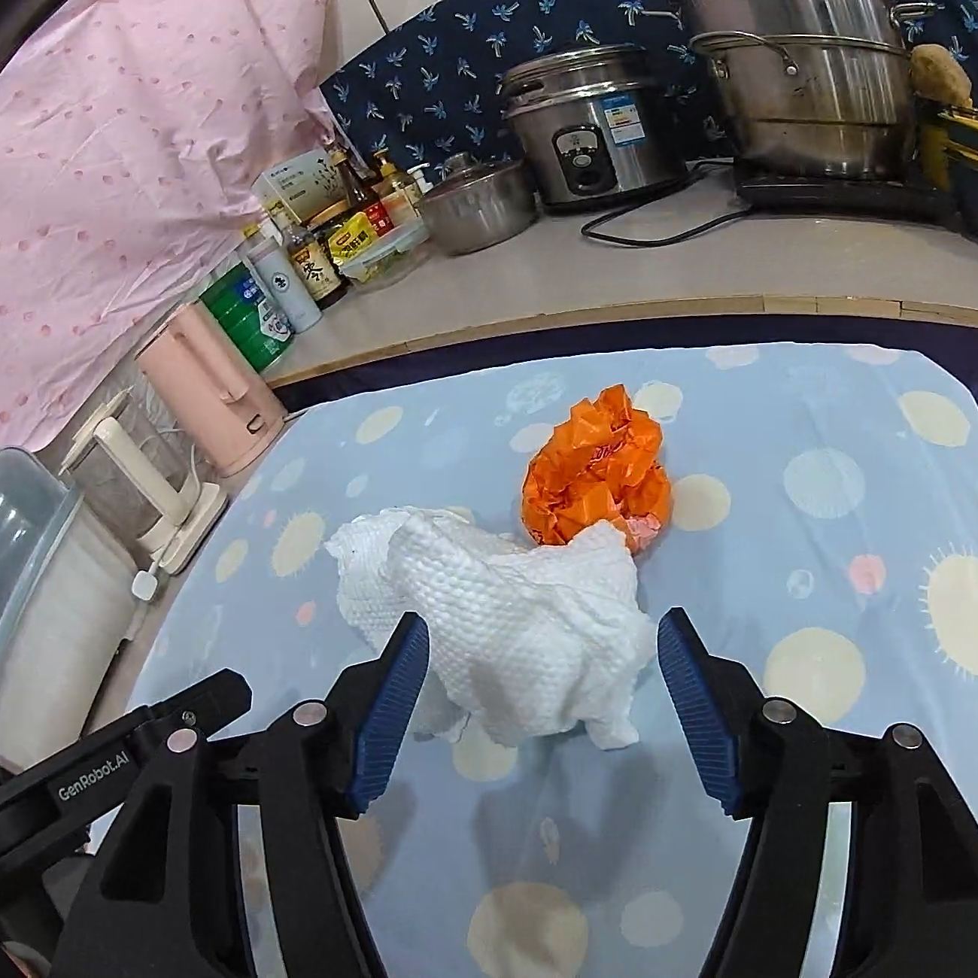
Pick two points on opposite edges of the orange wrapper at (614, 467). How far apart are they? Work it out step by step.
Physical size: about 7.1 cm
Opposite edges: (531, 460), (665, 472)
Size in pixels = sqrt((665 - 531)^2 + (472 - 460)^2) = 135 px
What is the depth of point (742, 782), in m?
0.062
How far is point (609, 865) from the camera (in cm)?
14.2
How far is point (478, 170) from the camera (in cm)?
56.3
